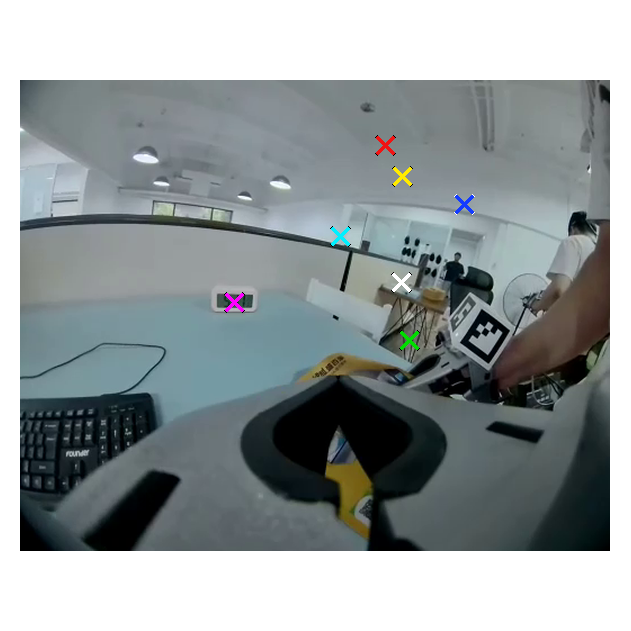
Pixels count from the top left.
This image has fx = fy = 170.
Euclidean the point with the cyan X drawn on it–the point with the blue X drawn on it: 3.01 m
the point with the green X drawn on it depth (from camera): 2.14 m
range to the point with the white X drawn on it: 1.86 m
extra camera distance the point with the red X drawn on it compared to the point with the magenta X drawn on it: 1.85 m
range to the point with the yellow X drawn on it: 2.36 m
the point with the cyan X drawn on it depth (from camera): 4.17 m
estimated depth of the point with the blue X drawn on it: 1.77 m
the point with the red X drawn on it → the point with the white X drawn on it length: 3.34 m
